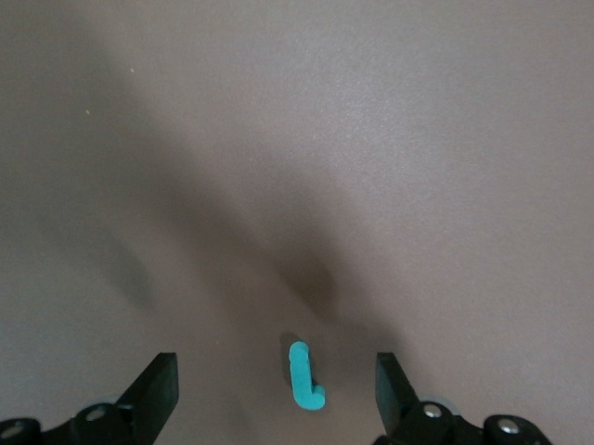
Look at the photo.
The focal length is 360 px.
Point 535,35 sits 16 cm from the camera.
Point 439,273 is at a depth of 17 cm.
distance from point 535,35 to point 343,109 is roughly 9 cm
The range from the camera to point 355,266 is 17 cm.
